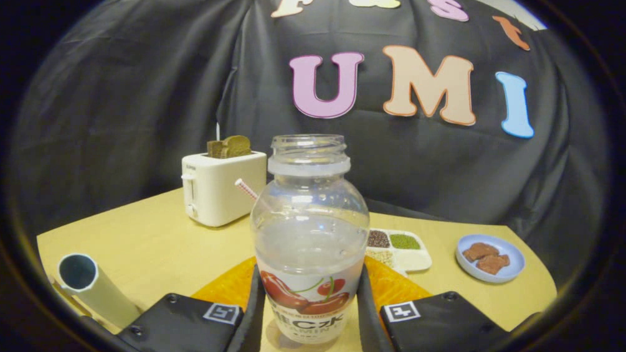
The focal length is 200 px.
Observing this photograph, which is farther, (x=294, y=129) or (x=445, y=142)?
(x=294, y=129)

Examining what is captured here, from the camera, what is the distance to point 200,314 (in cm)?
5.6

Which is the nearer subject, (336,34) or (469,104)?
(469,104)

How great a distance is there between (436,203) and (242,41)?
1335 mm

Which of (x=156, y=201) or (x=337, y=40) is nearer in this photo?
(x=156, y=201)

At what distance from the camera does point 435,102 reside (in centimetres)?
57.6

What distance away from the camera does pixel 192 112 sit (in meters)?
0.84

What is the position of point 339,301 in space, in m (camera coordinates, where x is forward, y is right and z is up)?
(0.096, 0.015, -0.083)

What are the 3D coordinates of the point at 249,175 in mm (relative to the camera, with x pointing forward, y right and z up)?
(508, -163, 1)

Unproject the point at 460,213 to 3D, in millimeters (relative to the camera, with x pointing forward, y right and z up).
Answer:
(613, 553, -159)

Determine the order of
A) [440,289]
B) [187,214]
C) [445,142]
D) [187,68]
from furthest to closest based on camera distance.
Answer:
[187,68] → [445,142] → [187,214] → [440,289]

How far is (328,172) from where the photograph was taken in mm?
93

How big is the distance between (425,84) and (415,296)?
74.8cm

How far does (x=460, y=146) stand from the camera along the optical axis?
572 mm

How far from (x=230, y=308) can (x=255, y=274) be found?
4.2 cm

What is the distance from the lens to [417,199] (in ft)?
2.26

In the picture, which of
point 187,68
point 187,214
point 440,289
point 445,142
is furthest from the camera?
point 187,68

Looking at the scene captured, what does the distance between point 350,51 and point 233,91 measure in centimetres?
65.9

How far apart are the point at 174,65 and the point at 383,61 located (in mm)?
915

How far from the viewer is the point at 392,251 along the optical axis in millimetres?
355

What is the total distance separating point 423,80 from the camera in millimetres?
573

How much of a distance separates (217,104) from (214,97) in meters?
0.05

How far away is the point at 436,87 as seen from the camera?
0.56 metres
